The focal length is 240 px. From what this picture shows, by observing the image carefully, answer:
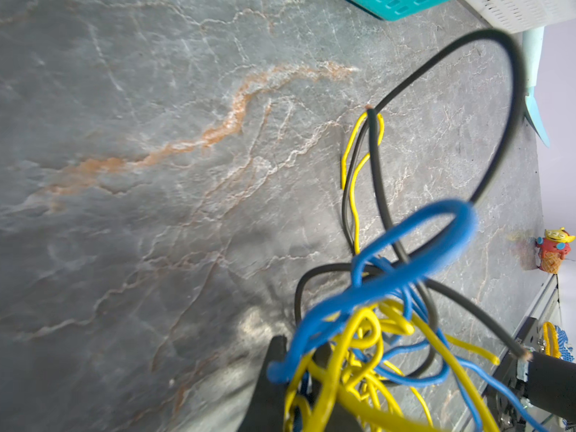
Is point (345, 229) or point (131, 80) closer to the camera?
point (131, 80)

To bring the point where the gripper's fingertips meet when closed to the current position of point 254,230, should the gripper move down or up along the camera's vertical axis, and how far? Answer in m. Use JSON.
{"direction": "up", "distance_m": 0.043}

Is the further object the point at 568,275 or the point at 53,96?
the point at 568,275

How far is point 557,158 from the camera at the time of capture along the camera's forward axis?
0.43 meters

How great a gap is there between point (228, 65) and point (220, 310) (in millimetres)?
106

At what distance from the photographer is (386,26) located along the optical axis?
0.18 metres

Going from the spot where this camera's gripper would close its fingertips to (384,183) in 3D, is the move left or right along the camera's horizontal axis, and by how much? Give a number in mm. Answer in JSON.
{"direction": "right", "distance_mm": 70}

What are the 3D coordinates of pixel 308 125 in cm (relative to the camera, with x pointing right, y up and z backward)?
(1.2, 4.9, -14.0)

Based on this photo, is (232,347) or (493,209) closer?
(232,347)

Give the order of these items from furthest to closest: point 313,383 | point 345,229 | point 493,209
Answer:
1. point 493,209
2. point 345,229
3. point 313,383

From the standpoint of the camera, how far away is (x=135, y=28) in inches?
3.72

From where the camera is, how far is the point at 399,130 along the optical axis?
191 mm

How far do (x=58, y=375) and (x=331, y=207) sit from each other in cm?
13.2

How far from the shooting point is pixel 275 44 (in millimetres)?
129

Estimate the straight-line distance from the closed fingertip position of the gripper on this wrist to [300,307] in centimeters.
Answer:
3.7

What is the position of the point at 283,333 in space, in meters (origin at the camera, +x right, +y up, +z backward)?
(-0.002, -0.057, -0.127)

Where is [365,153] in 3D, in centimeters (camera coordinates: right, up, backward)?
(5.4, 4.1, -16.7)

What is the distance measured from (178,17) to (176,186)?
67mm

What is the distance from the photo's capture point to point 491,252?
0.965ft

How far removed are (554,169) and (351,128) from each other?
20.66 inches

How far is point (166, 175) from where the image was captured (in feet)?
0.33

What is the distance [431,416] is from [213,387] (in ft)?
0.67

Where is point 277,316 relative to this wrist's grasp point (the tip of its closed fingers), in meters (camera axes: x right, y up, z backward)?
(-0.007, 0.002, -0.031)

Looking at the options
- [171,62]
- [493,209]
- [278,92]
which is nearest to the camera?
[171,62]

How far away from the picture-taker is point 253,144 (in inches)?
4.74

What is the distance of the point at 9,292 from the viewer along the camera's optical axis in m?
0.07

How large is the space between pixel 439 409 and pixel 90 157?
29.8 cm
